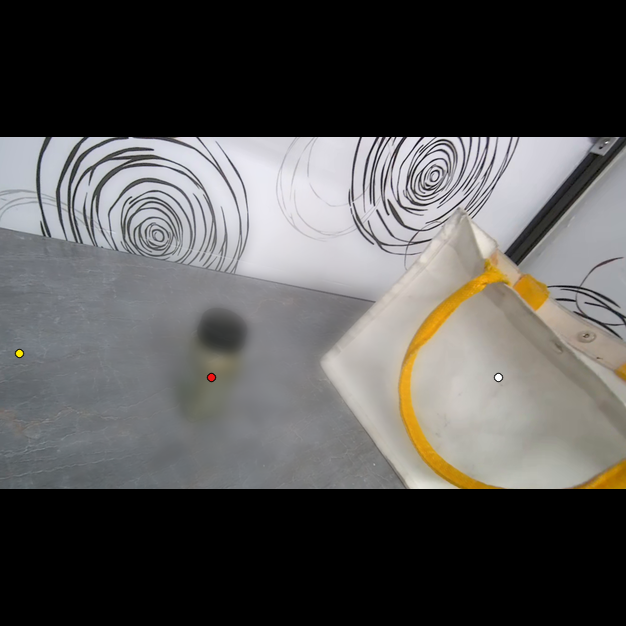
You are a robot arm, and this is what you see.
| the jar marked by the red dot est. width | 4.9 cm |
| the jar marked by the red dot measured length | 10.7 cm |
